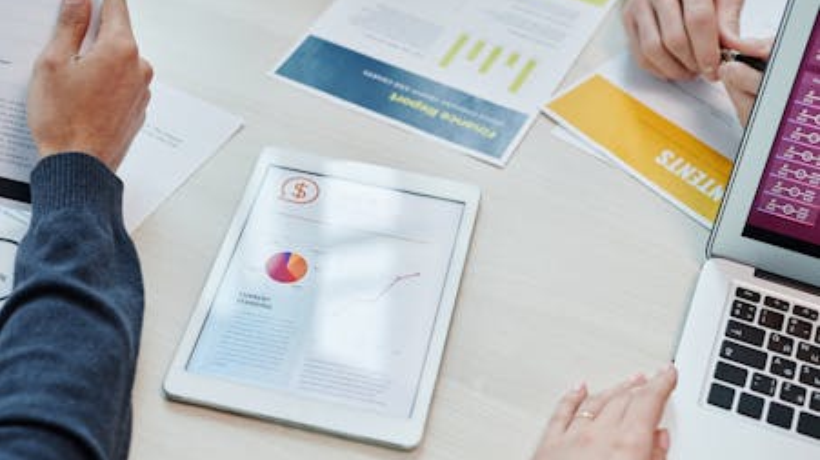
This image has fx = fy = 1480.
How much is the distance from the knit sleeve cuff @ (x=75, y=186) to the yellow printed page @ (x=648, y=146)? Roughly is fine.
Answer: ~50 centimeters
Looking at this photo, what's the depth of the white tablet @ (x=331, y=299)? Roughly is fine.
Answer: Its depth is about 118 centimeters.
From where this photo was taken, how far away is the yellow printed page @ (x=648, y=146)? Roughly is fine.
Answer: It's about 131 centimeters away.
